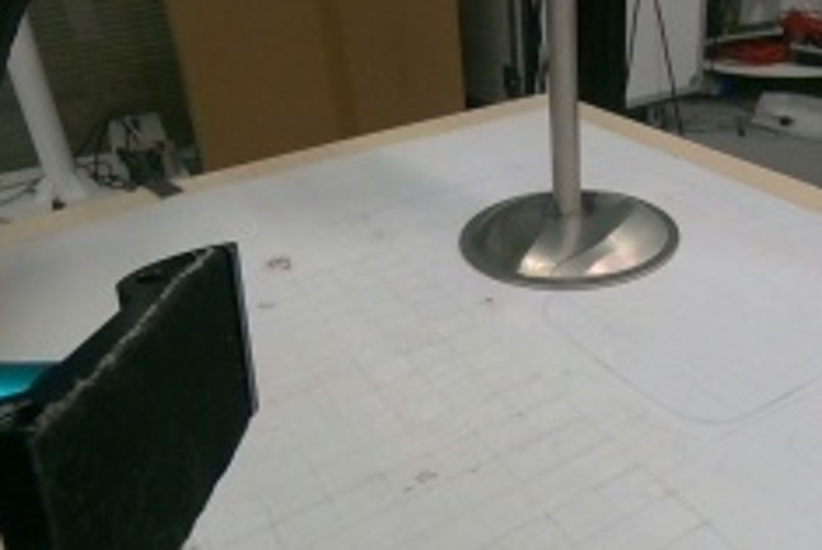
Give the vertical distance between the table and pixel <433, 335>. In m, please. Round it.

approx. 0.00 m

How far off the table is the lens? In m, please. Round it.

approx. 0.23 m

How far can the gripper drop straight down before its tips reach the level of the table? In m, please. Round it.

approx. 0.17 m

